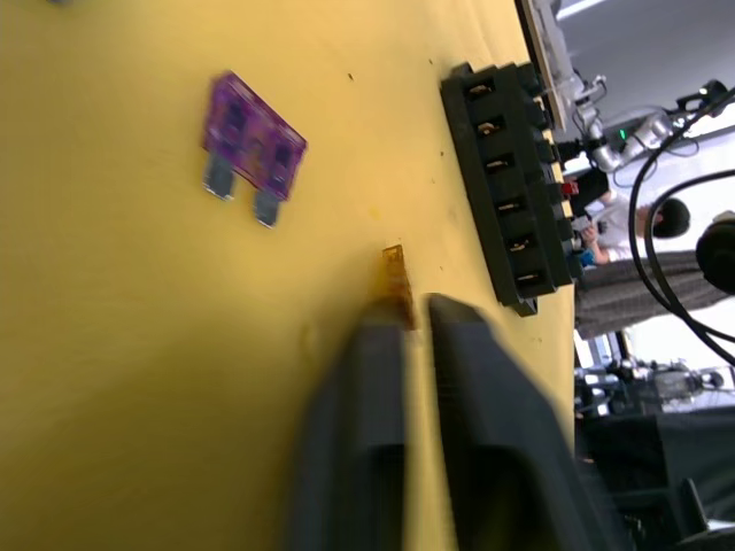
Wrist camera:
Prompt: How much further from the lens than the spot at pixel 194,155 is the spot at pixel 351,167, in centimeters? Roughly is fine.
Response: 4

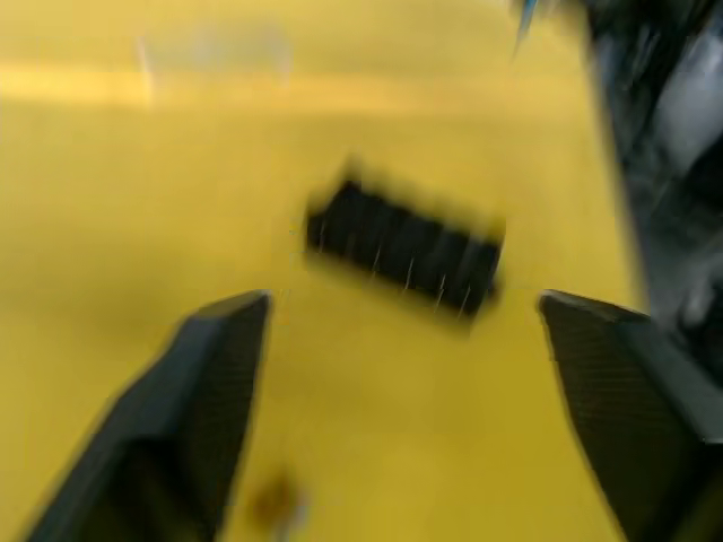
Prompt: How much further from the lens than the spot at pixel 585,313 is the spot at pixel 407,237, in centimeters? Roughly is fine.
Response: 13

